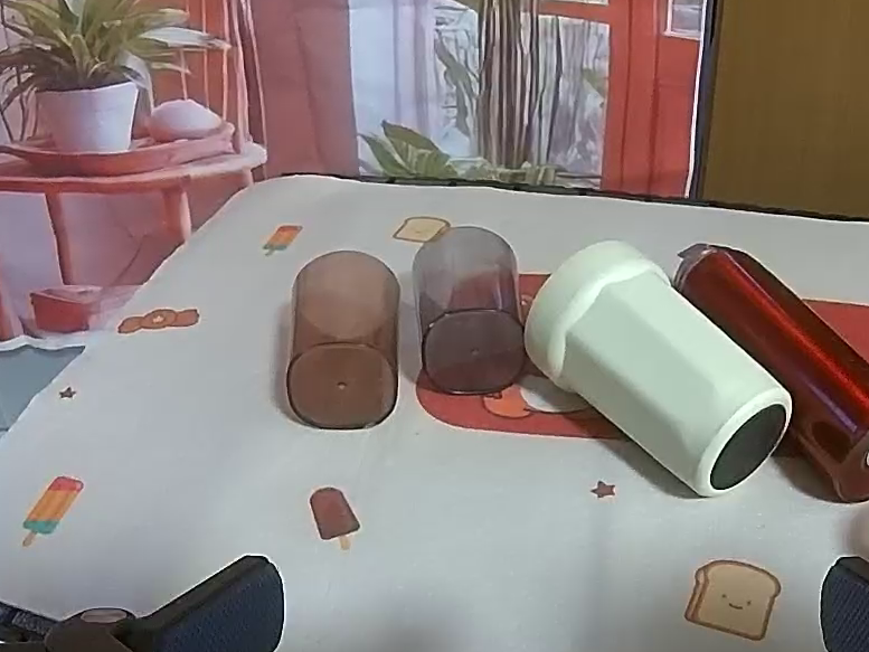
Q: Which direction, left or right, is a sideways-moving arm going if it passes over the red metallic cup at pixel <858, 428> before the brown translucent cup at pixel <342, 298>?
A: left
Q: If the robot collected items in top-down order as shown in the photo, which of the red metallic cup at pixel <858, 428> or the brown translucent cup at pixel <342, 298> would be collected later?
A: the red metallic cup
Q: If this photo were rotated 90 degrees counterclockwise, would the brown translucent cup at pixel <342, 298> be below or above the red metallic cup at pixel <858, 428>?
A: below
